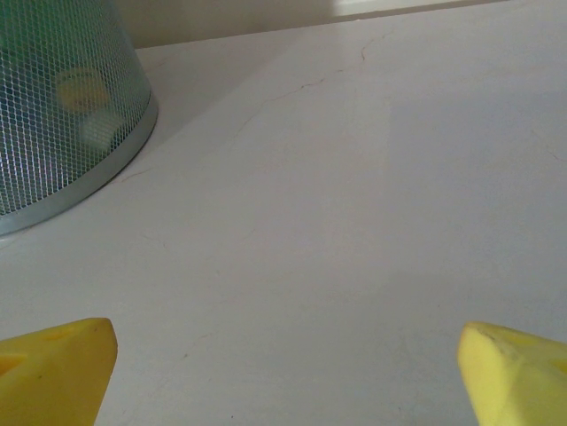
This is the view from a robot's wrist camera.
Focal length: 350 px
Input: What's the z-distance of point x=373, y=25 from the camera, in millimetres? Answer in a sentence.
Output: Seen from the camera, point x=373, y=25 lies at a depth of 352 millimetres.
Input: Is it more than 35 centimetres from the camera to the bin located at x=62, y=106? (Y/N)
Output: N
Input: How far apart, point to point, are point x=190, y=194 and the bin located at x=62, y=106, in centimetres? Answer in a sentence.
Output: The bin located at x=62, y=106 lies at a distance from point x=190, y=194 of about 9.5 centimetres.
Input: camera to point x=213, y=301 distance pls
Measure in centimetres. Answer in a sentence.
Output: The distance between the lens and point x=213, y=301 is 18.5 centimetres.
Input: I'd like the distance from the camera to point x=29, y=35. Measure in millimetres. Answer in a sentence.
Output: The distance from the camera to point x=29, y=35 is 188 millimetres.
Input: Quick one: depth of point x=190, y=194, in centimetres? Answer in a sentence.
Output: Looking through the camera, point x=190, y=194 is about 24.0 centimetres away.
